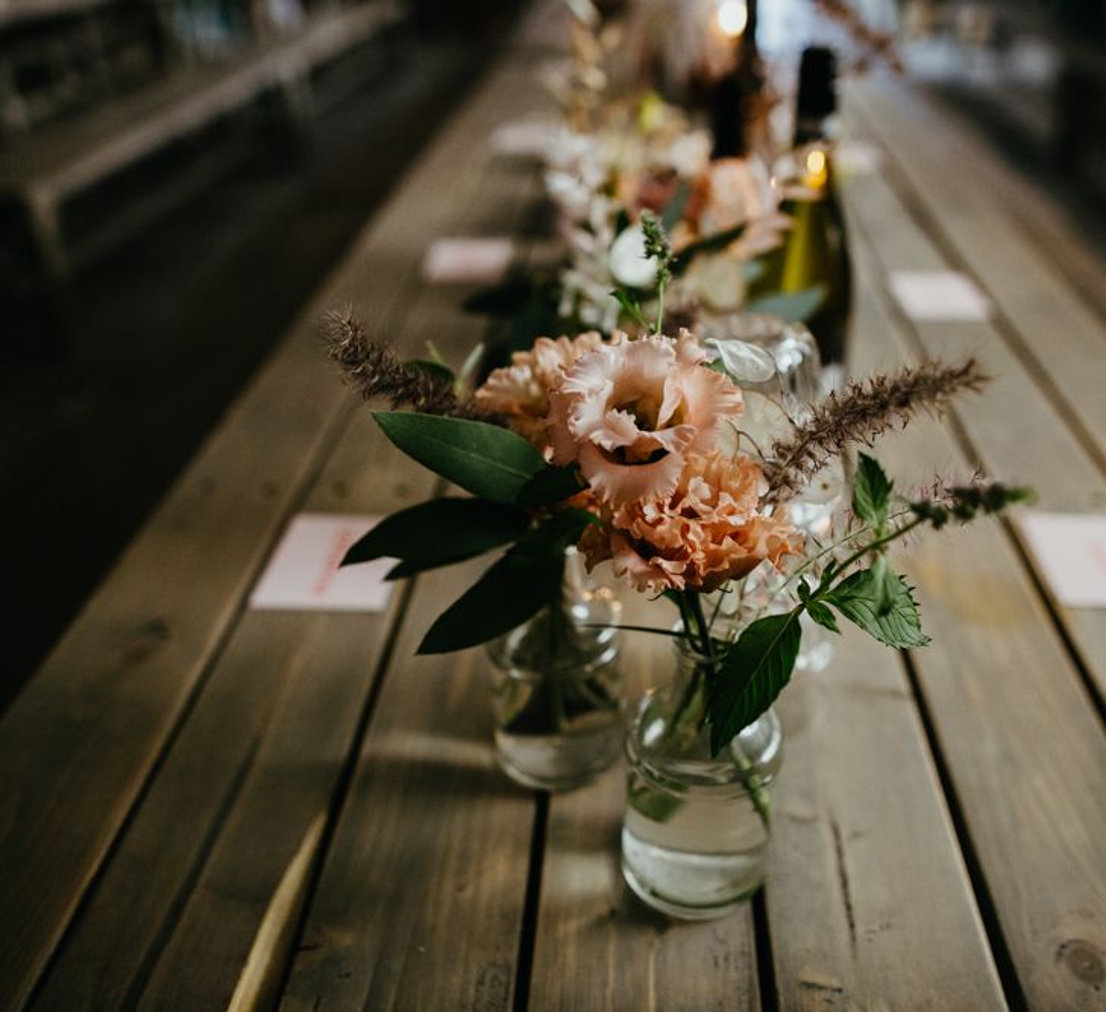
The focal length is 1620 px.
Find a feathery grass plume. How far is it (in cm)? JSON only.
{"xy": [862, 419], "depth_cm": 66.3}
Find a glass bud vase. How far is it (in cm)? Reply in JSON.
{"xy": [695, 801], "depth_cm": 79.3}
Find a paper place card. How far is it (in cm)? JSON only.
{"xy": [320, 571], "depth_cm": 109.3}
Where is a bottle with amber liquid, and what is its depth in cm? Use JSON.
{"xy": [816, 211], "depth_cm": 124.9}
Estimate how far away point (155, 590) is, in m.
1.085
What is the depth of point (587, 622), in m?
0.901
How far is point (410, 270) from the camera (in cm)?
171.3
